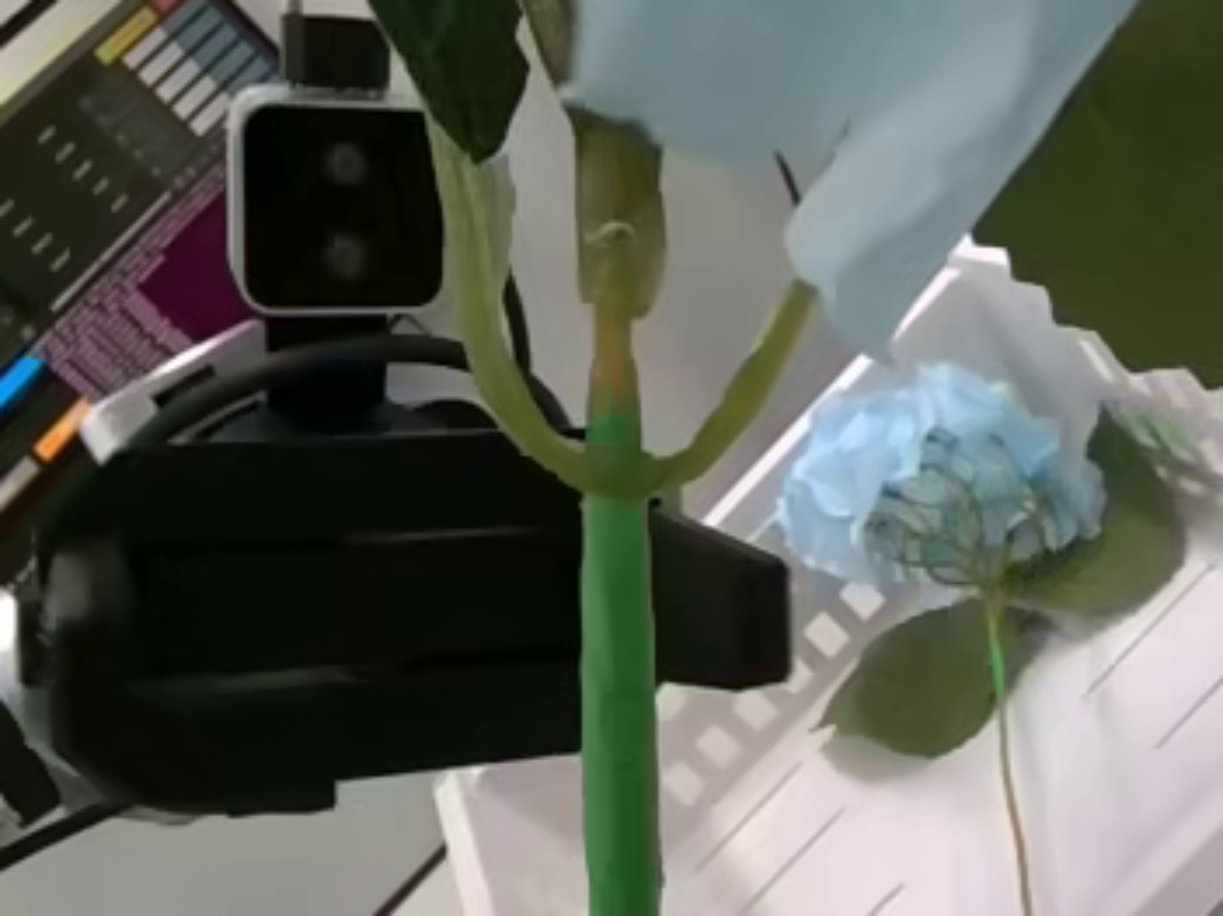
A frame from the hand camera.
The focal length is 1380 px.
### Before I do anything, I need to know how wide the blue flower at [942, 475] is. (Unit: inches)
I'd put it at 5.4 in.

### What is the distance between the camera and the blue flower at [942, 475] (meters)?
Somewhere near 0.593 m.

